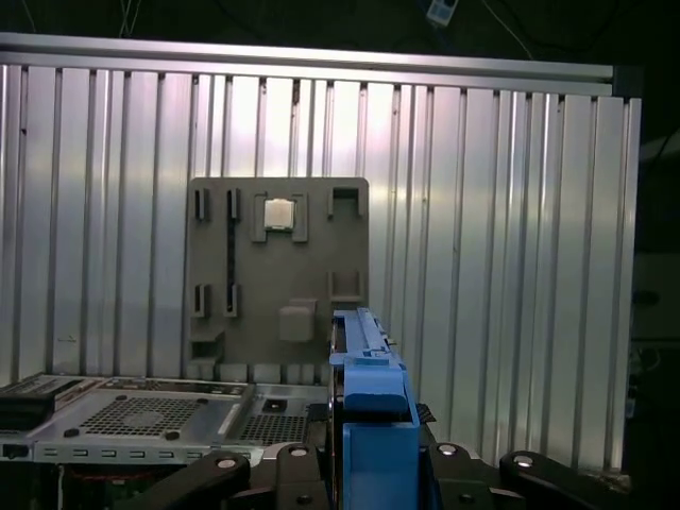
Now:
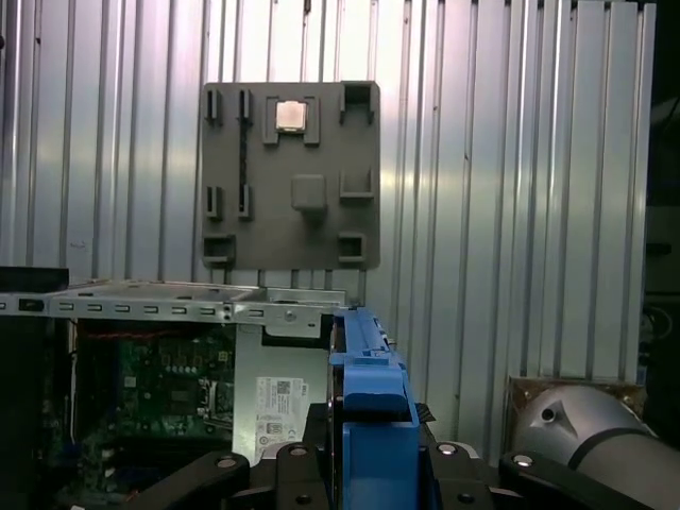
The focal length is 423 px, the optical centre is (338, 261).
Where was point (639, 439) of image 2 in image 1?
out of view
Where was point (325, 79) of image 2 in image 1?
[314, 171]
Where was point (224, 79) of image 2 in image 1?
[212, 172]
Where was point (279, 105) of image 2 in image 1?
[268, 203]
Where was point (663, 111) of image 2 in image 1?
[652, 149]
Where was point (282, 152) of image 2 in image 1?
[270, 249]
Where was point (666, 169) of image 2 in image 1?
[655, 203]
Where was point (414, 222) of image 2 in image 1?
[403, 315]
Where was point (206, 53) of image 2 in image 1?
[194, 145]
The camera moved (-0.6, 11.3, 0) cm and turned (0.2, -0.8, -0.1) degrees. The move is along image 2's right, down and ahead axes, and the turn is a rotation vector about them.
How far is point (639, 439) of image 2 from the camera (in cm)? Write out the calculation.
Same point in image 1: out of view, so can't triangulate
Depth by eye ≈ 38.6 cm
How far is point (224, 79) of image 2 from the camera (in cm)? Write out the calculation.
Same point in image 1: (212, 172)
Lens distortion: small
Without the rotation = (212, 172) rotated by (-0.2, 0.8, 0.1) degrees = (219, 174)
Parallax in y = 174 - 79 = 95 px
Pixels from centre = 174 - 261 = -87 px
Depth = (focal length × move down - pixels from centre × move ahead) / parallax = (423 × 11.3 - (-87) × 0) / 95 = (4779.9 - 0) / 95 = 4779.9 / 95 = 50.3 cm
